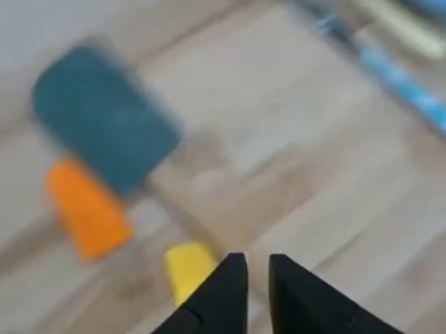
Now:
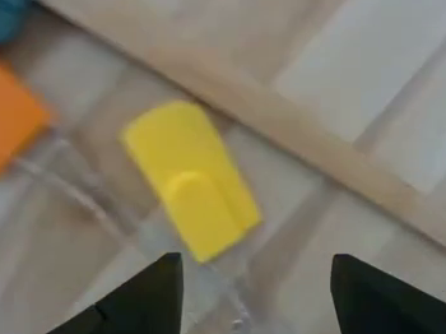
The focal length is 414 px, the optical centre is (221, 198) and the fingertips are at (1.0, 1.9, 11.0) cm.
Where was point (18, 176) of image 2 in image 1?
[101, 263]
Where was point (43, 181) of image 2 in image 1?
[115, 268]
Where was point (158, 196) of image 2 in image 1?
[174, 292]
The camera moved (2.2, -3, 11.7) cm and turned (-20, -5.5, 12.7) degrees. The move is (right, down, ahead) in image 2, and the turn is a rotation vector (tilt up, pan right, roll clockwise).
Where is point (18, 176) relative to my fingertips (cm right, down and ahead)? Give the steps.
Same point in image 1: (101, 263)
Lens distortion: small
Corrected for the turn = (101, 263) rotated by (20, 5.5, -12.7) degrees = (144, 138)
Shift in x = 144 − 18 = 126 px
Pixels from centre = 144 − 221 = -77 px
Depth = (focal length × move right − pixels from centre × move ahead) ÷ shift = (414 × 2.2 − (-77) × 11.7) ÷ 126 = (910.8 − (-900.9)) ÷ 126 = 1811.7 ÷ 126 = 14.4 cm
Right of the camera = (x − centre x) × depth ÷ focal length = (18 − 221) × 14.4 ÷ 414 = -7.1 cm
Down from the camera = (y − centre y) × depth ÷ focal length = (176 − 198) × 14.4 ÷ 414 = -0.8 cm
Offset = (right, down, depth) − fingertips = (-7.1, -0.8, 14.4) − (1.0, 1.9, 11.0) = (-8.1, -2.7, 3.4) cm
Would the fingertips close on that exact spot? no
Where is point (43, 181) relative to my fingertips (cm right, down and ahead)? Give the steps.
Same point in image 1: (115, 268)
Lens distortion: small
Corrected for the turn = (115, 268) rotated by (20, 5.5, -12.7) degrees = (159, 140)
Shift in x = 159 − 43 = 116 px
Pixels from centre = 159 − 221 = -62 px
Depth = (focal length × move right − pixels from centre × move ahead) ÷ shift = (414 × 2.2 − (-62) × 11.7) ÷ 116 = (910.8 − (-725.4)) ÷ 116 = 1636.2 ÷ 116 = 14.1 cm
Right of the camera = (x − centre x) × depth ÷ focal length = (43 − 221) × 14.1 ÷ 414 = -6.1 cm
Down from the camera = (y − centre y) × depth ÷ focal length = (181 − 198) × 14.1 ÷ 414 = -0.6 cm
Offset = (right, down, depth) − fingertips = (-6.1, -0.6, 14.1) − (1.0, 1.9, 11.0) = (-7.1, -2.5, 3.1) cm
Would the fingertips close on that exact spot? no
